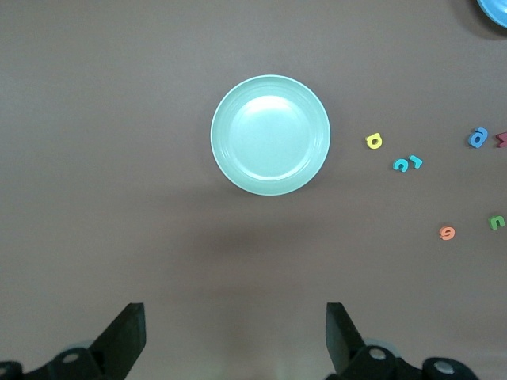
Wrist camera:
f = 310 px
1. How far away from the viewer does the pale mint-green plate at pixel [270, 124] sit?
52.1 centimetres or so.
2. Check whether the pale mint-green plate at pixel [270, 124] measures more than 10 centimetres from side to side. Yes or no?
yes
